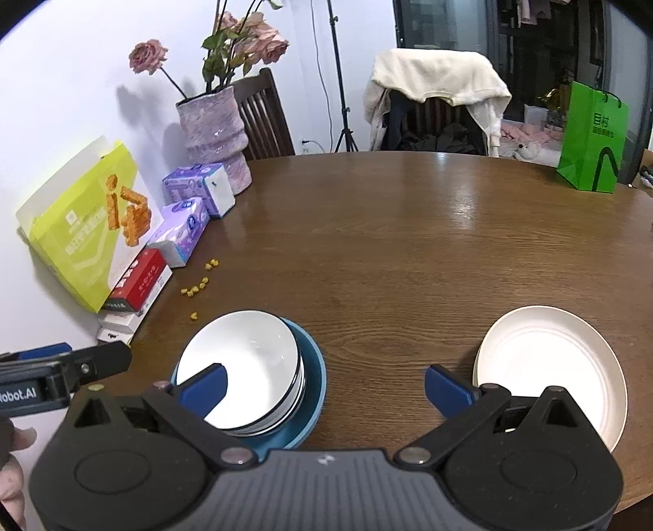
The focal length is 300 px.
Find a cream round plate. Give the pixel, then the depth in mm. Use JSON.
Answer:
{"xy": [551, 368], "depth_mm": 280}

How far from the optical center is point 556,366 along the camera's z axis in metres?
0.279

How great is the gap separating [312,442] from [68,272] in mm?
394

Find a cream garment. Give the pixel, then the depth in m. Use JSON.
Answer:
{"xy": [437, 82], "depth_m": 1.093}

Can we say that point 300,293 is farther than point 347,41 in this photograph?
No

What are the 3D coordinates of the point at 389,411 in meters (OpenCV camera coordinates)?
(0.064, 0.123, 0.299)

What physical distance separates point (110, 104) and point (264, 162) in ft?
1.531

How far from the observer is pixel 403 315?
0.380m

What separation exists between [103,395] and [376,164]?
2.391 ft

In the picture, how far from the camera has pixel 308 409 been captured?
0.841 feet

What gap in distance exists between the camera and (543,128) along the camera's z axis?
8.784 feet

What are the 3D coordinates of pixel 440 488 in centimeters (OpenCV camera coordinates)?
(2.2, 3.8, 4.7)

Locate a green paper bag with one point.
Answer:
(592, 139)

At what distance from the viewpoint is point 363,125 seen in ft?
5.570

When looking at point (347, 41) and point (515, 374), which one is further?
point (347, 41)

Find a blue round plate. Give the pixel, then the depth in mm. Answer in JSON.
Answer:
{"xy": [312, 392], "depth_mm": 261}

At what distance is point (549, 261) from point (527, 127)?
364.6 cm

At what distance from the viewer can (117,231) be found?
39.3cm

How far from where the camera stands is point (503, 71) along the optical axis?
2492mm

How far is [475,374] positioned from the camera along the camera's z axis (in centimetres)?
26.3

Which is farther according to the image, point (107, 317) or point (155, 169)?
point (155, 169)
